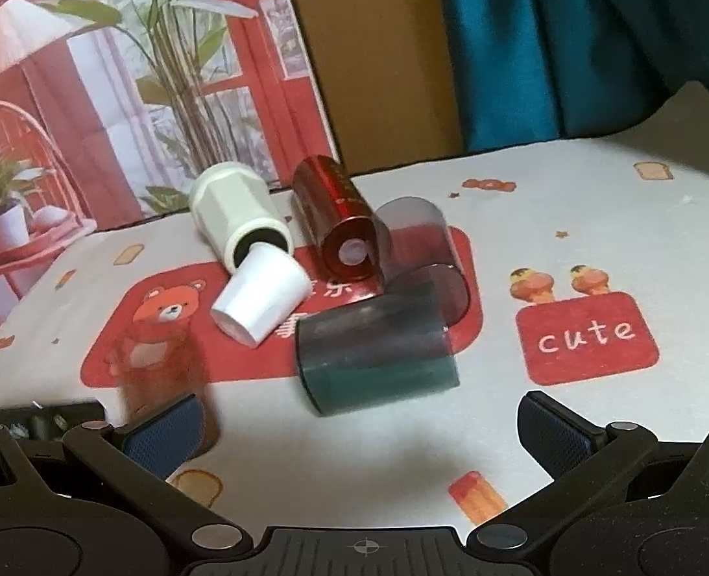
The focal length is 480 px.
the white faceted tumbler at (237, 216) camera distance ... 429 mm
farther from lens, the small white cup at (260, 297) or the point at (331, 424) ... The small white cup at (260, 297)
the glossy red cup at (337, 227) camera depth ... 395 mm
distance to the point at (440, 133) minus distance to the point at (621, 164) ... 174 mm
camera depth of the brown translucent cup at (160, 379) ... 384 mm
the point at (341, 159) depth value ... 830 mm
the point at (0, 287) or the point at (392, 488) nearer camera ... The point at (392, 488)
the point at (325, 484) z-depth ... 271 mm
